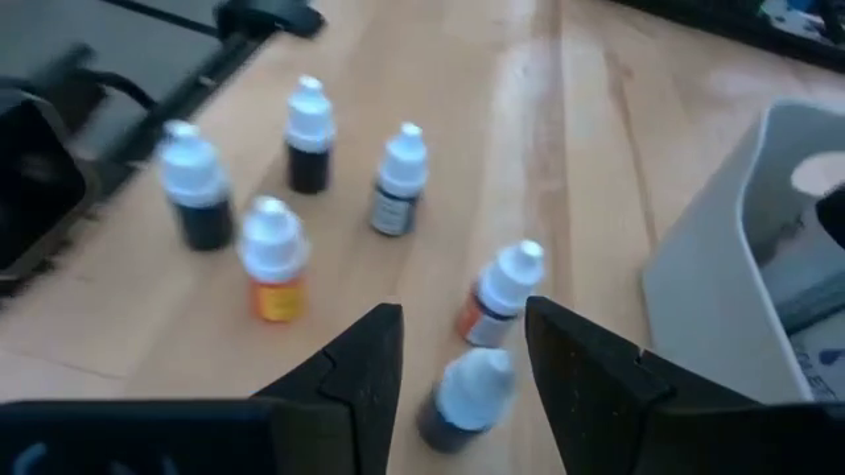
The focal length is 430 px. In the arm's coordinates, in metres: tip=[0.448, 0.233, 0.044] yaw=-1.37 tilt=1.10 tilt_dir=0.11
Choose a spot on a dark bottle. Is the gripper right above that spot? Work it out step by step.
Dark bottle: at (465, 396)
Going straight down, the gripper lands at: (432, 384)
Gap right in the picture ≈ 0.002 m
Gap up in the picture ≈ -0.018 m
Picture right, in the arm's axes = (cos(yaw), sin(yaw)) = (cos(-1.37), sin(-1.37)) = (0.199, -0.980)
Picture up, in the arm's axes = (-sin(yaw), cos(yaw)) = (0.980, 0.199)
Move = gap right × picture right + gap up × picture up = 0.002 × (0.199, -0.980) + (-0.018) × (0.980, 0.199) = (-0.017, -0.006) m
Goal = tip + move = (0.448, 0.233) + (-0.017, -0.006) = (0.431, 0.227) m
Length of the move = √((-0.017)² + (-0.006)²) = 0.018 m
Lined up (within 0.02 m)? 0.018 < 0.02, so yes
